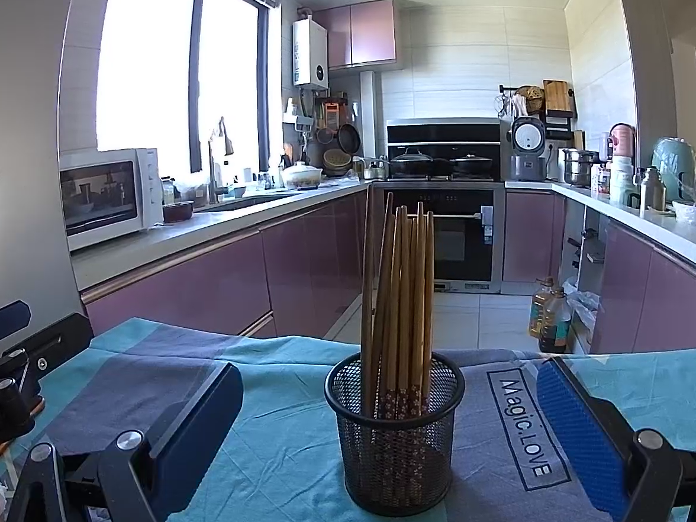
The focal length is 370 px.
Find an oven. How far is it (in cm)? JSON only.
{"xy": [469, 210], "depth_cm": 232.0}
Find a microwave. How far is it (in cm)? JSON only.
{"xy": [110, 192], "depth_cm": 74.9}
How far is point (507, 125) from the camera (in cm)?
252.4
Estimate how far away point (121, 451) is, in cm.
5.5
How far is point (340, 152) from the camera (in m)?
2.75
